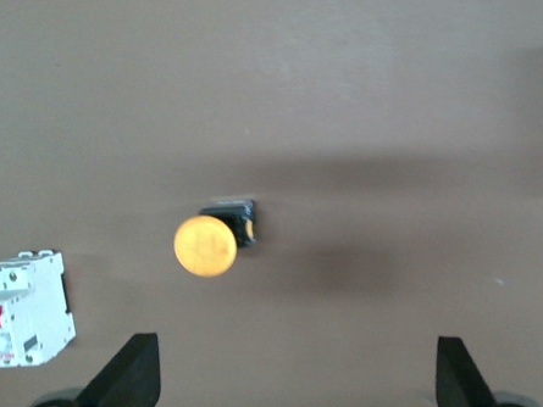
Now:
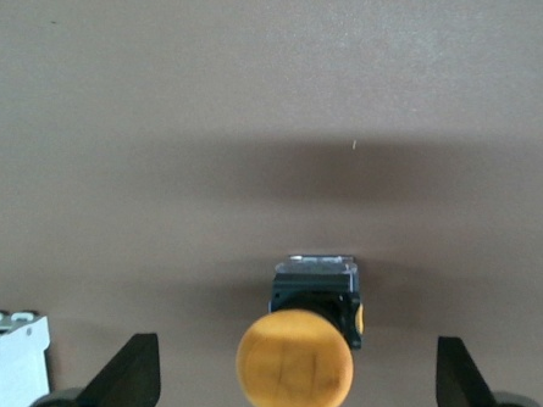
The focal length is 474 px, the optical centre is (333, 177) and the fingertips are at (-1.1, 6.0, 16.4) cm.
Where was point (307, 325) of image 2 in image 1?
[210, 222]
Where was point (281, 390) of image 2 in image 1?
[197, 257]
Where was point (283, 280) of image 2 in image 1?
[205, 210]
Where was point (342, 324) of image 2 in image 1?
[236, 231]
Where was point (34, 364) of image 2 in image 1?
[55, 283]
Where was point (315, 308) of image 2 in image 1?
[217, 218]
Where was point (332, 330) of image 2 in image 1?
[224, 227]
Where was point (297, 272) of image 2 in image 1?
[214, 207]
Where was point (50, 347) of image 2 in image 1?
[65, 273]
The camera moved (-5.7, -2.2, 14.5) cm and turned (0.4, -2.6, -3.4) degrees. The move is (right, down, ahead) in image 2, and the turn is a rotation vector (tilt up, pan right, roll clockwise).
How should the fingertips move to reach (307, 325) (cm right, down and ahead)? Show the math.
In image 1: (210, 222)
Lens distortion: small
Without the rotation = (210, 222) rotated by (-0.4, 2.6, 3.4) degrees = (230, 218)
Disparity in y = 218 - 325 = -107 px
Pixels from centre = 218 - 177 = 41 px
Depth = (focal length * move down - pixels from centre * move ahead) / disparity = (474 * (-2.2) - 41 * 14.5) / (-107) = (-1042.8 - 594.5) / (-107) = -1637.3 / (-107) = 15.3 cm
Right of the camera = (x - centre x) * depth / focal length = (307 - 333) * 15.3 / 474 = -0.8 cm
Down from the camera = (y - centre y) * depth / focal length = (325 - 177) * 15.3 / 474 = 4.8 cm
From the fingertips = (right, down, depth) - fingertips = (-0.8, 4.8, 15.3) - (-1.1, 6.0, 16.4) = (0.3, -1.2, -1.1) cm
Would the fingertips close on that exact spot? maybe
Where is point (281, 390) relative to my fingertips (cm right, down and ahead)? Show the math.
In image 1: (197, 257)
Lens distortion: small
Without the rotation = (197, 257) rotated by (-0.4, 2.6, 3.4) degrees = (215, 252)
Disparity in y = 252 - 390 = -138 px
Pixels from centre = 252 - 177 = 75 px
Depth = (focal length * move down - pixels from centre * move ahead) / disparity = (474 * (-2.2) - 75 * 14.5) / (-138) = (-1042.8 - 1087.5) / (-138) = -2130.3 / (-138) = 15.4 cm
Right of the camera = (x - centre x) * depth / focal length = (281 - 333) * 15.4 / 474 = -1.7 cm
Down from the camera = (y - centre y) * depth / focal length = (390 - 177) * 15.4 / 474 = 6.9 cm
From the fingertips = (right, down, depth) - fingertips = (-1.7, 6.9, 15.4) - (-1.1, 6.0, 16.4) = (-0.6, 0.9, -1.0) cm
Would the fingertips close on that exact spot? yes
